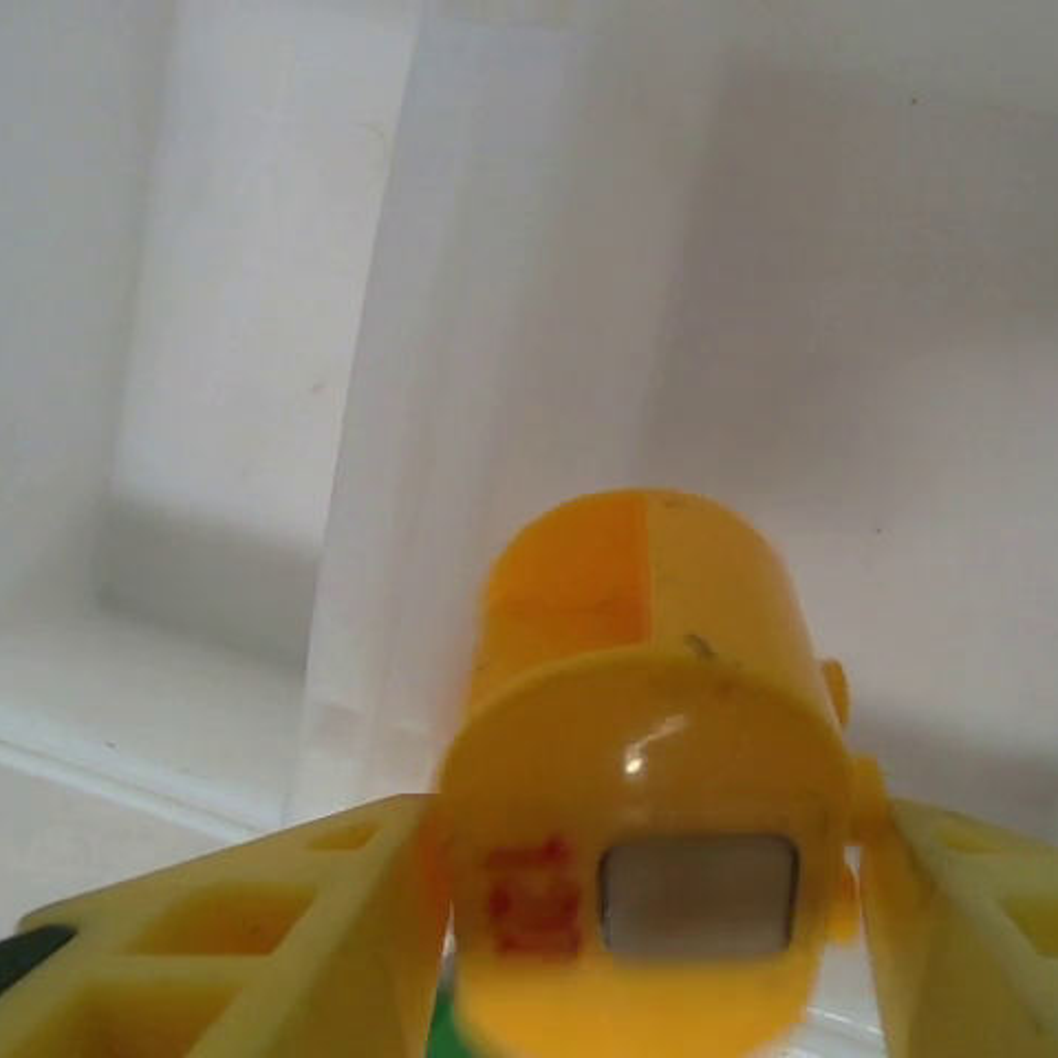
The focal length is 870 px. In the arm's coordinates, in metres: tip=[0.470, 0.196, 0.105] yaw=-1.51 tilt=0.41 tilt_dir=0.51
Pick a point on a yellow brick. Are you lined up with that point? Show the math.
Yellow brick: at (638, 728)
Spot straight below the gripper: (656, 838)
Error right in the image ≈ 0.002 m
Error up in the image ≈ 0.019 m
Image right, in the arm's axes = (cos(yaw), sin(yaw)) = (cos(-1.51), sin(-1.51)) = (0.061, -0.998)
Image up, in the arm's axes = (-sin(yaw), cos(yaw)) = (0.998, 0.061)
Move = error right × image right + error up × image up = 0.002 × (0.061, -0.998) + 0.019 × (0.998, 0.061) = (0.019, -0.001) m
New position = tip + move = (0.470, 0.196) + (0.019, -0.001) = (0.489, 0.195) m
Length of the move = √(0.019² + (-0.001)²) = 0.019 m
Lined up (within 0.02 m)? 0.019 < 0.02, so yes
